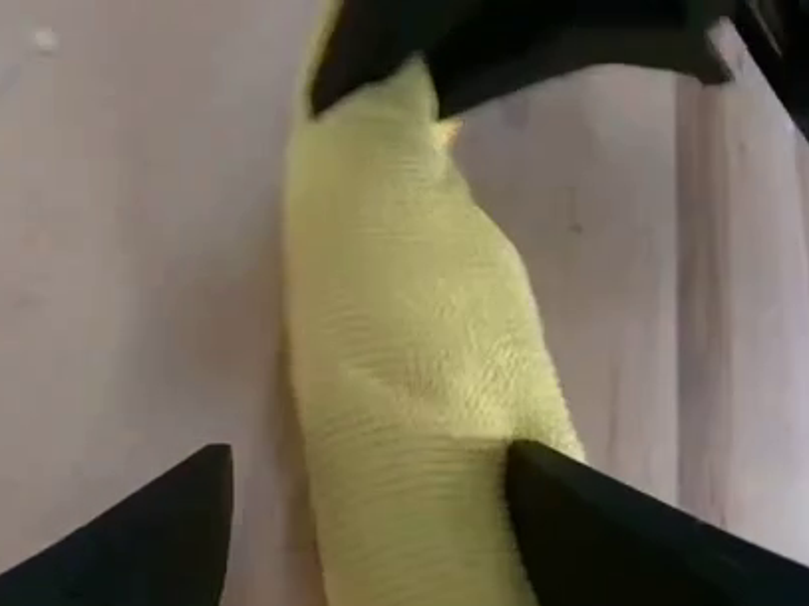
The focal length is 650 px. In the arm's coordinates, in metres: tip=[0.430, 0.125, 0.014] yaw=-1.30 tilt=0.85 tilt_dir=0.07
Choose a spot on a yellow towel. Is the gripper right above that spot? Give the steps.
Yellow towel: at (422, 366)
Going straight down, the gripper lands at: (374, 469)
Offset right in the image ≈ 0.006 m
Offset up in the image ≈ 0.016 m
Image right, in the arm's axes = (cos(yaw), sin(yaw)) = (cos(-1.30), sin(-1.30)) = (0.267, -0.964)
Image up, in the arm's axes = (-sin(yaw), cos(yaw)) = (0.964, 0.267)
Move = offset right × image right + offset up × image up = 0.006 × (0.267, -0.964) + 0.016 × (0.964, 0.267) = (0.017, -0.002) m
New position = tip + move = (0.430, 0.125) + (0.017, -0.002) = (0.447, 0.123) m
Distance to move = √(0.017² + (-0.002)²) = 0.017 m
Lined up (within 0.02 m)? 0.017 < 0.02, so yes
